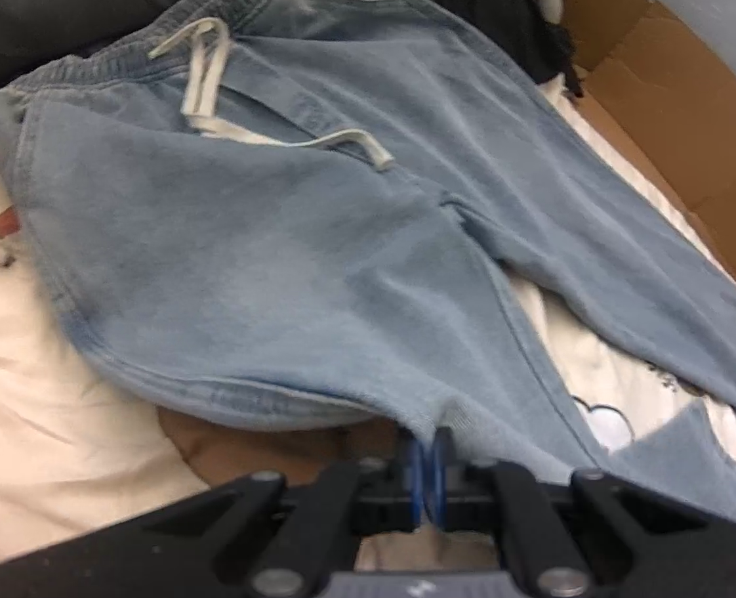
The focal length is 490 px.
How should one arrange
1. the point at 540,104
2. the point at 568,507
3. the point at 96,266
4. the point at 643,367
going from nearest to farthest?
1. the point at 568,507
2. the point at 96,266
3. the point at 643,367
4. the point at 540,104

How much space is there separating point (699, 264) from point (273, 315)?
22.10 inches

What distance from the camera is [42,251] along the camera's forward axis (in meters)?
0.25

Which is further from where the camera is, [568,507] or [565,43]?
[565,43]

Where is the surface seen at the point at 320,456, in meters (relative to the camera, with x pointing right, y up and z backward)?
(-0.027, -0.084, -0.251)

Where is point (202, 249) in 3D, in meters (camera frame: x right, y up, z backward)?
(-0.106, 0.032, -0.297)

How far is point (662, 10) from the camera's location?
56.1cm

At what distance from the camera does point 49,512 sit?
0.21m

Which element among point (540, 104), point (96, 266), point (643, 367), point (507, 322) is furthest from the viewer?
point (540, 104)

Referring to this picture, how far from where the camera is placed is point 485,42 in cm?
47.7

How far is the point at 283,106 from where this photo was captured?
38.6 cm

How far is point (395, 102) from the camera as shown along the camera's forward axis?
42.5 centimetres

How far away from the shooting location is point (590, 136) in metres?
0.59

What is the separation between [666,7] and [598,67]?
17.0 cm

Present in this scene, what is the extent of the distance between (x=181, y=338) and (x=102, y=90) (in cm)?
22.0

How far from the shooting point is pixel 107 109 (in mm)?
314

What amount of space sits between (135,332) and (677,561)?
0.897ft

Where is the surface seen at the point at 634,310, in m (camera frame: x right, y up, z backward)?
(0.273, -0.010, -0.446)

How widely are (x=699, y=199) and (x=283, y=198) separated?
697mm

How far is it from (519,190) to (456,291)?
0.17 m

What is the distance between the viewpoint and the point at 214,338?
0.885ft

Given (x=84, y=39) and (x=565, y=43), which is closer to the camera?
(x=84, y=39)

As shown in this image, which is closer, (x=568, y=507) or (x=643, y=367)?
(x=568, y=507)
